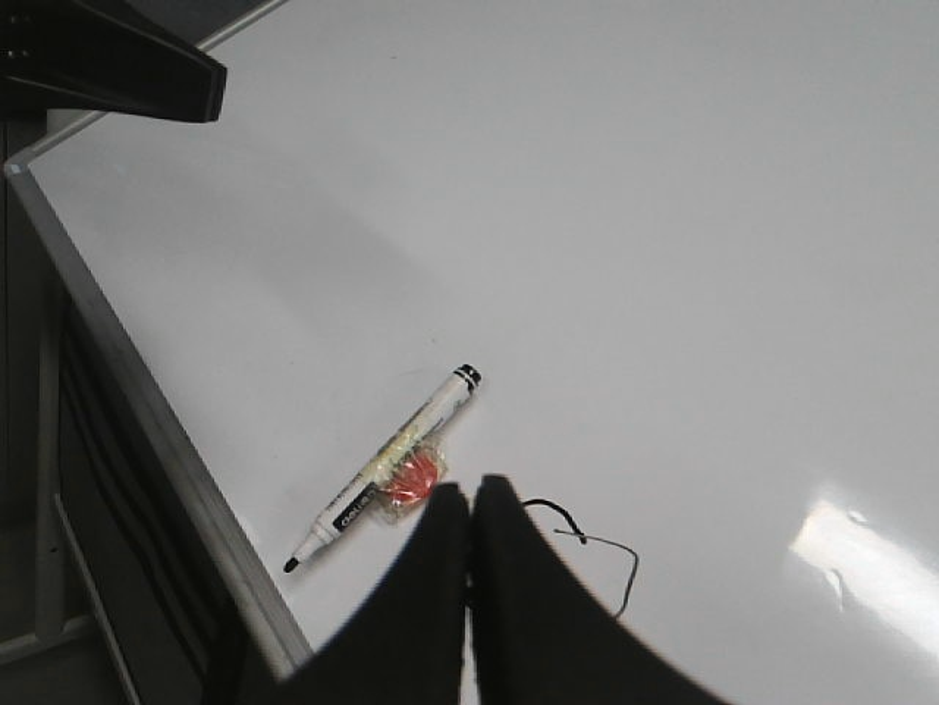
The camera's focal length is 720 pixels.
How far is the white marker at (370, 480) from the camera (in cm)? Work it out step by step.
Actual size ≈ 14.1 cm
Endpoints: (286, 571), (474, 369)
Size in the image = √((474 - 286)² + (571 - 369)²) = 276 px
Depth = focal length × actual size / size in the image = 720 × 14.1 / 276 = 36.8 cm
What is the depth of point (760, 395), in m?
0.366
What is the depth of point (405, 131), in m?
0.552
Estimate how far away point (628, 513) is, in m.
0.347
